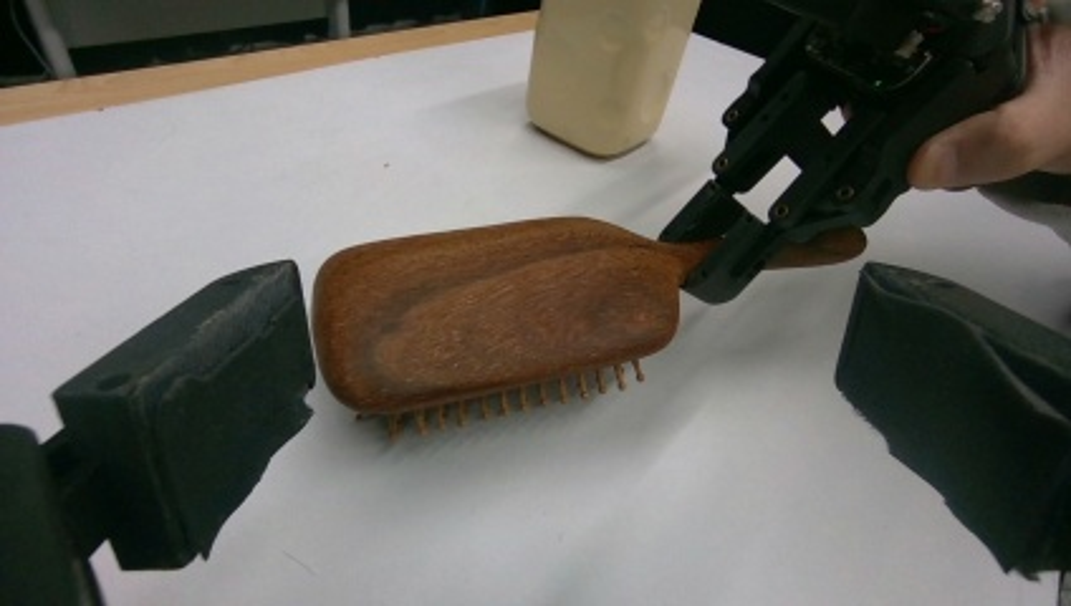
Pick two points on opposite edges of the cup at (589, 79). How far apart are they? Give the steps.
True size: about 9.8 cm
Edges: (529, 79), (675, 79)
Apparent size = 675 - 529 = 146 px
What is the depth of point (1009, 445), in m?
0.06
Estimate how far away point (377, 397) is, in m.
0.16
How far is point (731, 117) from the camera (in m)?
0.23
